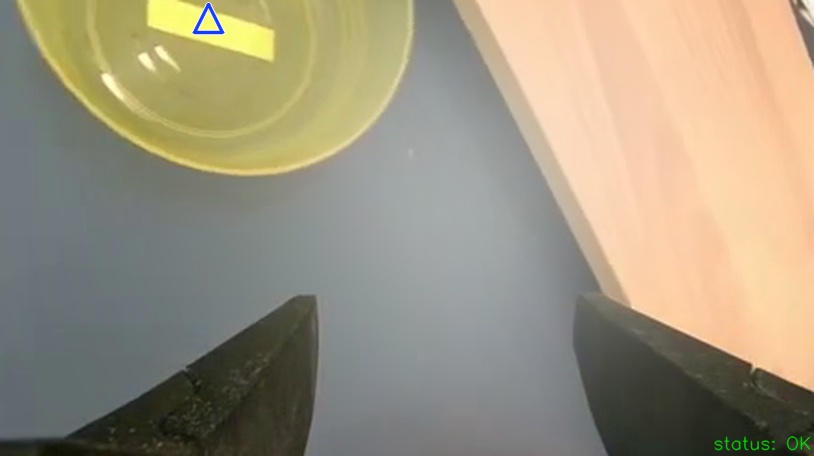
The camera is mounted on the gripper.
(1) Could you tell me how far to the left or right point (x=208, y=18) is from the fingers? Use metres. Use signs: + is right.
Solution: -0.08
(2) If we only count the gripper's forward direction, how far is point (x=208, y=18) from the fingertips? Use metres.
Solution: 0.14
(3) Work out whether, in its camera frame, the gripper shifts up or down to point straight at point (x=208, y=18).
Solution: up
